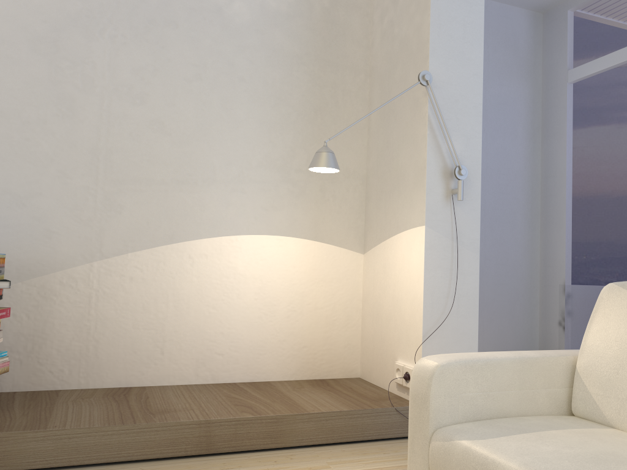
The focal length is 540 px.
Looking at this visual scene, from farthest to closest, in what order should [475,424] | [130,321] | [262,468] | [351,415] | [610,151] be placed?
[610,151] → [130,321] → [351,415] → [262,468] → [475,424]

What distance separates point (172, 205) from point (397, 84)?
1.49 meters

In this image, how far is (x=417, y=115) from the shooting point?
2.96m

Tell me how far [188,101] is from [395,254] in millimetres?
1477

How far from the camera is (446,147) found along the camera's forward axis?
2.90 meters

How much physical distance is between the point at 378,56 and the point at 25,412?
2.76 metres

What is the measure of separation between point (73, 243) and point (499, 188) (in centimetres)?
402

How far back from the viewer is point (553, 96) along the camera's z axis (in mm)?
5467

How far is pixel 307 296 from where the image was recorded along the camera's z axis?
334cm

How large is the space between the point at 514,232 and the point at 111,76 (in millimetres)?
4031

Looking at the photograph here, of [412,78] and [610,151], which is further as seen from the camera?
[610,151]

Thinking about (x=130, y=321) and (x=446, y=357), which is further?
(x=130, y=321)

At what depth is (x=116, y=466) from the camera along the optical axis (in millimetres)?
2239

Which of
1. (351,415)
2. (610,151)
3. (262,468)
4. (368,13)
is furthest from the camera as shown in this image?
(610,151)

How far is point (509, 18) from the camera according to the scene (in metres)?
5.50

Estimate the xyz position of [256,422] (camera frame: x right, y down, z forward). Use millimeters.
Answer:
(-258, 853, 2469)

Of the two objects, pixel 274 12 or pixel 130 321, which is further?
pixel 274 12

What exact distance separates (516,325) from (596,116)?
4534 millimetres

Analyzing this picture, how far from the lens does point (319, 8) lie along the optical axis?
345 cm

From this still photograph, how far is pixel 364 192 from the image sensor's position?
3.51m

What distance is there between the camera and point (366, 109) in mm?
3537

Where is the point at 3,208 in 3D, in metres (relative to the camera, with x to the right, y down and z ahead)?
(-1.58, -0.14, 2.77)

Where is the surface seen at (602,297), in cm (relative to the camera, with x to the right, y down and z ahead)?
(102, 22, 192)
